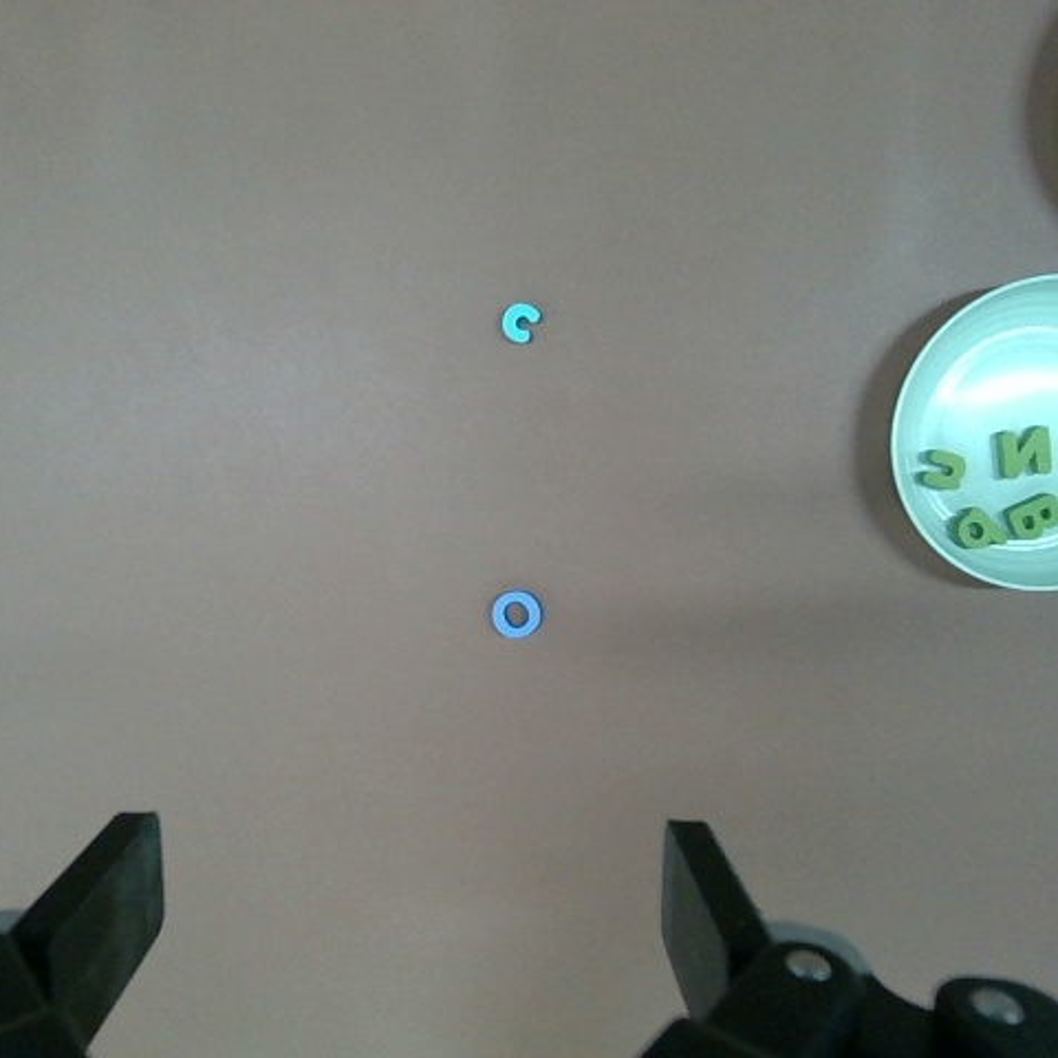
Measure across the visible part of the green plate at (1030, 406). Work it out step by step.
Physical span ≈ 19.6 cm
Opposite edges: (1028, 278), (1028, 589)
Span in the image = 589 − 278 = 311 px
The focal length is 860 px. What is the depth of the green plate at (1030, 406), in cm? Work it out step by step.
Distance from the camera = focal length × physical span ÷ span in the image = 860 × 19.6 ÷ 311 = 54.2 cm
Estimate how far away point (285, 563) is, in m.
0.599
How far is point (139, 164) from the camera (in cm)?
57.0
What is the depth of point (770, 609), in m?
0.583
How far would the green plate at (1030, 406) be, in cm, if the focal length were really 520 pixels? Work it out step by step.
Distance from the camera = focal length × physical span ÷ span in the image = 520 × 19.6 ÷ 311 = 32.8 cm
